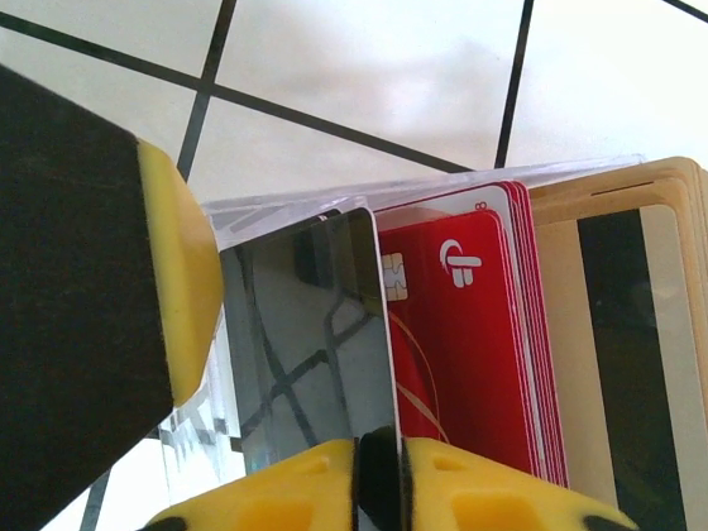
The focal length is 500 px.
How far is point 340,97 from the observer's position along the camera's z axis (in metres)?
0.162

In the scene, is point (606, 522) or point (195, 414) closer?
point (606, 522)

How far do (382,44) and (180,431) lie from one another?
0.136m

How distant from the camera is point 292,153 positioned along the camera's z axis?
156mm

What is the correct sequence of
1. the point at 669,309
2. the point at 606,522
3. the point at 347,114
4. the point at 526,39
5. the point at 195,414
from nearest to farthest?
the point at 606,522, the point at 669,309, the point at 195,414, the point at 347,114, the point at 526,39

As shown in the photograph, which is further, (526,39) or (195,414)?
(526,39)

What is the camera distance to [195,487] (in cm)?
14.0

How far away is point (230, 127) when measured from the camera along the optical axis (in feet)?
0.497

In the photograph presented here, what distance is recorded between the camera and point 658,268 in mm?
103

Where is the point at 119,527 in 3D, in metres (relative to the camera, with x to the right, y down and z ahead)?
(-0.063, 0.071, 0.134)

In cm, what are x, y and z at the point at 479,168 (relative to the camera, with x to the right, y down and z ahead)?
(4.4, -3.3, 17.3)

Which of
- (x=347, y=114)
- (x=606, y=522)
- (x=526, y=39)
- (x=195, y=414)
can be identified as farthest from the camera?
(x=526, y=39)

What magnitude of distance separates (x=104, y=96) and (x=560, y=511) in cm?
14.9

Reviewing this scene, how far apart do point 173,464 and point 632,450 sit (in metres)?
0.117

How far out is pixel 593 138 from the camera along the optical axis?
0.187 meters

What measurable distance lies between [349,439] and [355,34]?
0.130 m

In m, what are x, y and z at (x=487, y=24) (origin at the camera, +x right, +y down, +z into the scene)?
(0.048, -0.086, 0.179)

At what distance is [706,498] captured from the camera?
0.099 metres

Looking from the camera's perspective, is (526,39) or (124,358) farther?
(526,39)

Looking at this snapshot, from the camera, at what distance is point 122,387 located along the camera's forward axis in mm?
61

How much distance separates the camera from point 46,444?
0.173 feet

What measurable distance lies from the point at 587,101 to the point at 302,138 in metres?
0.112

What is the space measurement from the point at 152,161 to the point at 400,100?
117 mm
